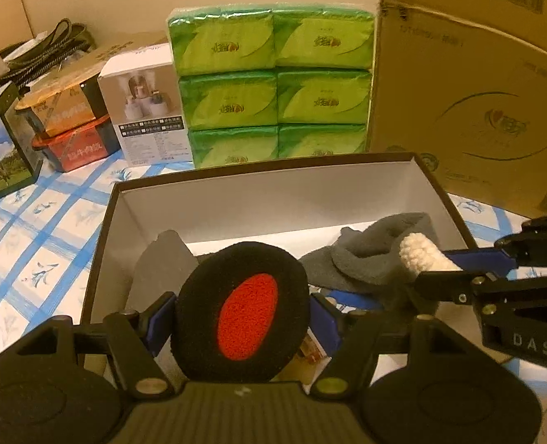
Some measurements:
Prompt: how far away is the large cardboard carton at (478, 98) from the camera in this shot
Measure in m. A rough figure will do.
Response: 0.31 metres

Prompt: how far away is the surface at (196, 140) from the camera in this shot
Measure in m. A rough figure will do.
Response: 0.43 metres

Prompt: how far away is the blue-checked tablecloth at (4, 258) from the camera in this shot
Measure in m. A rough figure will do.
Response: 0.36 metres

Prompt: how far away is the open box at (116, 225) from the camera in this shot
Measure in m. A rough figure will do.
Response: 0.28 metres

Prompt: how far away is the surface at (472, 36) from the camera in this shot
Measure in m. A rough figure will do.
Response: 0.26 metres

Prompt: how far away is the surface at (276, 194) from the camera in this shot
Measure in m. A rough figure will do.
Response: 0.34 metres

